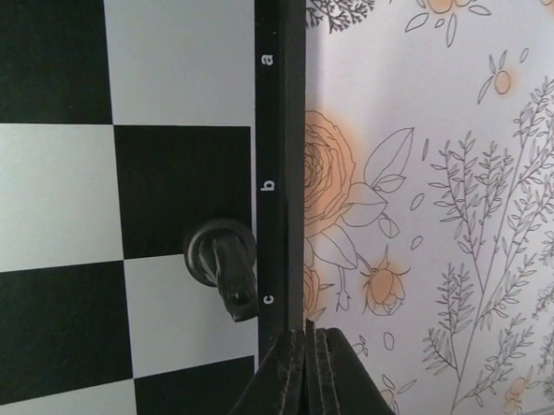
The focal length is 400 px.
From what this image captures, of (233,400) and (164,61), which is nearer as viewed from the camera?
(164,61)

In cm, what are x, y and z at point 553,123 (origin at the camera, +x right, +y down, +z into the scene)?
(11.5, -3.5, 15.8)

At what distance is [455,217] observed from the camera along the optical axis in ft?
0.49

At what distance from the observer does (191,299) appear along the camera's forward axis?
106 mm

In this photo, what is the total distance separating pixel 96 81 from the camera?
9.0cm

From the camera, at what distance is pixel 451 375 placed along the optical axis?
16.5 centimetres

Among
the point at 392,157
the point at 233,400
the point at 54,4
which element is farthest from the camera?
the point at 392,157

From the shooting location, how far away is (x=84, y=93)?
9.0 centimetres

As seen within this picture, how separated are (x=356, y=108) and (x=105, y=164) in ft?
0.25

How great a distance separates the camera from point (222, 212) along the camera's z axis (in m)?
0.10

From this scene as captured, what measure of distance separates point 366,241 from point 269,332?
0.157 ft

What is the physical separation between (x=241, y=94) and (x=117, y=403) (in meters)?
0.08

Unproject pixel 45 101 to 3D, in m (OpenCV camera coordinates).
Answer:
(-0.049, -0.022, 0.088)

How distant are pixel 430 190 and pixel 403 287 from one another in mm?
38

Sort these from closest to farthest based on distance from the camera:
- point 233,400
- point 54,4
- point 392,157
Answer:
point 54,4 → point 233,400 → point 392,157

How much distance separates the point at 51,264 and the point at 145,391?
0.04 metres

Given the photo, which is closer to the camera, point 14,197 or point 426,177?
point 14,197

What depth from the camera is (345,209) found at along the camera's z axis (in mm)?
134

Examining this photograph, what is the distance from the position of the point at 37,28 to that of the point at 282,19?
0.05m

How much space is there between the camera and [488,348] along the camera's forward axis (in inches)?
6.68

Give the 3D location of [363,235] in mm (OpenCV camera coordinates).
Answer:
(30, 10, 138)

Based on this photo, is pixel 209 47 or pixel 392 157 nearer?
pixel 209 47

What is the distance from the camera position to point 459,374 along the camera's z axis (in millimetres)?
166
